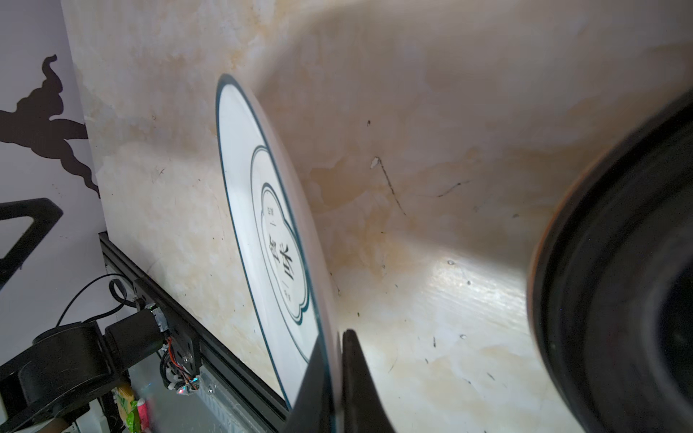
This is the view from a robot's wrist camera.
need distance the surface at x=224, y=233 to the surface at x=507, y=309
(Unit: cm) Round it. approximately 24 centimeters
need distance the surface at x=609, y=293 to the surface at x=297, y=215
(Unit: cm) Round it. approximately 10 centimeters
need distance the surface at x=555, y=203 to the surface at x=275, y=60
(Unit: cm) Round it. approximately 18 centimeters
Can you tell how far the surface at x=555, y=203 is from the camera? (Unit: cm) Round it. approximately 10 centimeters
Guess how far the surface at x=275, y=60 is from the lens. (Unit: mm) approximately 168 millimeters
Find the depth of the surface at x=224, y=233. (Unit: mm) approximately 249 millimeters
